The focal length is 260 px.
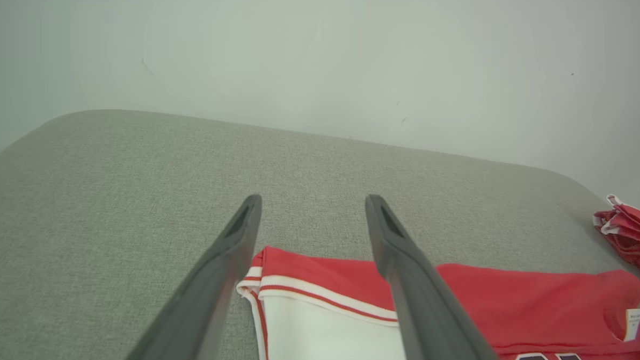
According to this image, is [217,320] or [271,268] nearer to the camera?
[217,320]

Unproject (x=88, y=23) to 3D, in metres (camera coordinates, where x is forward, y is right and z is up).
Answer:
(0.437, -0.427, 0.289)

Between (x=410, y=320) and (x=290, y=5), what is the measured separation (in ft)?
1.788

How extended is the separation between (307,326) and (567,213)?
1.569ft

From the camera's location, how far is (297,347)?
0.558 feet

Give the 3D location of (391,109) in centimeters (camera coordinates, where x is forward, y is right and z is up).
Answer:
(61.6, 16.6, 16.4)

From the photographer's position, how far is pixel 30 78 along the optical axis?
471 mm

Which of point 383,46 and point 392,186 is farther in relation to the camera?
point 383,46

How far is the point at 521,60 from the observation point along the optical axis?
1.920 ft

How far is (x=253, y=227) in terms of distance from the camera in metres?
0.093

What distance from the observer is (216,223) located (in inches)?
9.59

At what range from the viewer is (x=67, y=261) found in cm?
18.9

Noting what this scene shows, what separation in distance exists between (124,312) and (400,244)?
0.200 meters

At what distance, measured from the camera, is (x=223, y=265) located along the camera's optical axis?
7.3cm

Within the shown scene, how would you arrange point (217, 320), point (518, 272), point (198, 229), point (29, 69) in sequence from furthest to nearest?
point (29, 69)
point (518, 272)
point (198, 229)
point (217, 320)

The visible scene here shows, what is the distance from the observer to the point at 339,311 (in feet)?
0.634

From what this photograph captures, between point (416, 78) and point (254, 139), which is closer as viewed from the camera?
point (254, 139)

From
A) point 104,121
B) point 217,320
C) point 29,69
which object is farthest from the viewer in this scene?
point 29,69

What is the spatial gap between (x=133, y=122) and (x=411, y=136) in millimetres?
584

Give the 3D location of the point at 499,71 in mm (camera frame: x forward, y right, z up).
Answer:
(593, 408, 246)

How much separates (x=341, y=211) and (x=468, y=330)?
23.3 centimetres

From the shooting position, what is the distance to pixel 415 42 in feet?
1.758

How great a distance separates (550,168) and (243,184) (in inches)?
36.19
